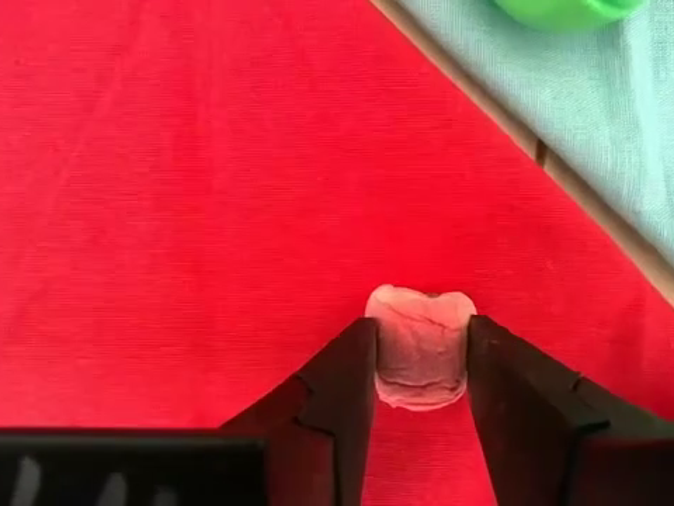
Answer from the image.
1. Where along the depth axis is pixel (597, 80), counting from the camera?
The depth is 0.105 m.
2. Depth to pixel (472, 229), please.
0.106 m.
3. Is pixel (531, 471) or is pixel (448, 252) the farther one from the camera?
Pixel (448, 252), by depth.
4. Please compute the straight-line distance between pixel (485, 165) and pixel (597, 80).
Looks like 0.034 m.
